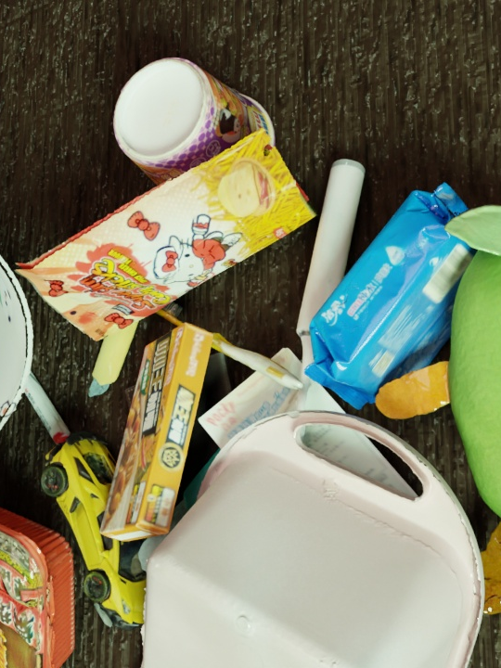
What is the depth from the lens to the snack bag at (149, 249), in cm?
64.2
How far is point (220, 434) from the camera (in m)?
0.626
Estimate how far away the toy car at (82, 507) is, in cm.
66.0
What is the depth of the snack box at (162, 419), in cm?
62.5
